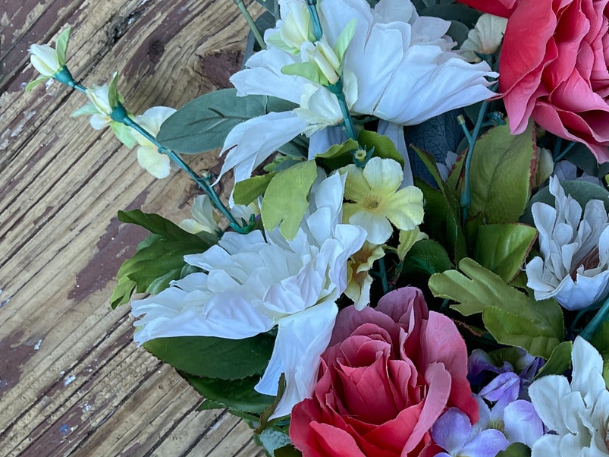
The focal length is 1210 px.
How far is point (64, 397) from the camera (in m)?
0.657
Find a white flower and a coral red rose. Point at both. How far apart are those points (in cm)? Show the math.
White flower: pixel (370, 61), depth ≈ 43.4 cm
Coral red rose: pixel (587, 36), depth ≈ 46.5 cm
Gap across the image ≈ 8.3 cm
Depth gap = 46.5 - 43.4 = 3.1 cm
Distance = sqrt(gap across the image^2 + depth gap^2) = sqrt(8.3^2 + 3.1^2) = 8.9 cm
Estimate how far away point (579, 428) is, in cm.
43.8
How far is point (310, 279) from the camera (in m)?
0.420
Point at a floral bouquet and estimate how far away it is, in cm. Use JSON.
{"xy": [485, 280], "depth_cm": 43.6}
